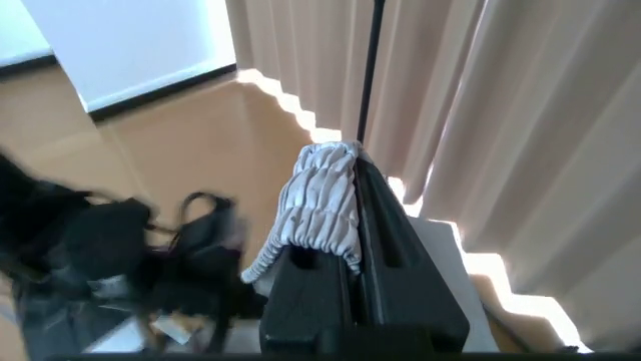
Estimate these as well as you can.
Compared to point [519, 196], how much farther from the lens is point [239, 36]? How much farther point [239, 36] is than point [519, 196] from the camera: 0.59 m.
Tell me which of point [307, 91] and point [136, 16] sits nearer to the lens. Between point [136, 16] and point [307, 91], the nearer to the camera turns out to be point [307, 91].
What's the depth of point [78, 166] in this frame? Point [78, 166] appears at a camera distance of 1.44 m.
the depth at point [470, 49]? Along the camera's viewing axis, point [470, 49] is 0.73 m out.
What's the distance to point [358, 101] from the camera position? The camera is separated from point [358, 101] by 1.09 m.
